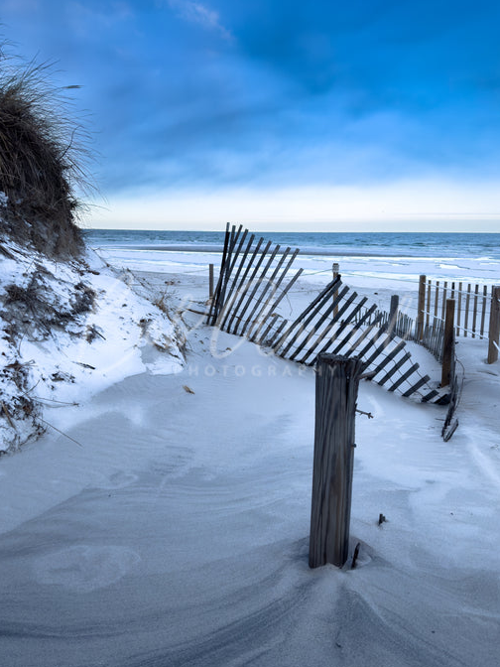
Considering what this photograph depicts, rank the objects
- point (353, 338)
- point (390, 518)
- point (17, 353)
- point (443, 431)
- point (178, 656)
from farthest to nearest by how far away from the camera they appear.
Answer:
point (353, 338) → point (443, 431) → point (17, 353) → point (390, 518) → point (178, 656)

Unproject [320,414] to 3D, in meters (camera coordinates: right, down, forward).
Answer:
(0.31, 0.36, 1.99)

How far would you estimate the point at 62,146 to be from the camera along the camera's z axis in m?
5.54

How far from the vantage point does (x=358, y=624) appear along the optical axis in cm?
181

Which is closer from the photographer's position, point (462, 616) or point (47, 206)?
point (462, 616)

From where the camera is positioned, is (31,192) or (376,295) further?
(376,295)

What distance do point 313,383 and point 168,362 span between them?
1947 mm

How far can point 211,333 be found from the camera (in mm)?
6995

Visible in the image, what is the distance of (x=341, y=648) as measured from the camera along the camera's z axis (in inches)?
67.7

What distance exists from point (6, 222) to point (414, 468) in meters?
4.47

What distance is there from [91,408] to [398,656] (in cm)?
292

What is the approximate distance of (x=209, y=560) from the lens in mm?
2294

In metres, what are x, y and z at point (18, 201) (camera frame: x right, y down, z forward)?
(-2.46, -1.40, 4.73)

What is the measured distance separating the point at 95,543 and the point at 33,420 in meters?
1.29

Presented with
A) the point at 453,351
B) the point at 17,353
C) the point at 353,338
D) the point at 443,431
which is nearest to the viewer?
the point at 17,353

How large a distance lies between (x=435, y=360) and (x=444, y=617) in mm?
6130

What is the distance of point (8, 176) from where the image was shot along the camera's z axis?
15.1 feet

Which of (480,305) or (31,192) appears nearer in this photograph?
(31,192)

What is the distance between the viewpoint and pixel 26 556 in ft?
7.50

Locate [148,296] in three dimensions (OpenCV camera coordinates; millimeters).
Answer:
(-1501, -551, 6603)

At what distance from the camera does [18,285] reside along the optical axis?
4.04 metres

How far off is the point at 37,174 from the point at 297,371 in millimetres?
3995

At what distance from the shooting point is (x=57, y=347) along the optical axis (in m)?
4.04
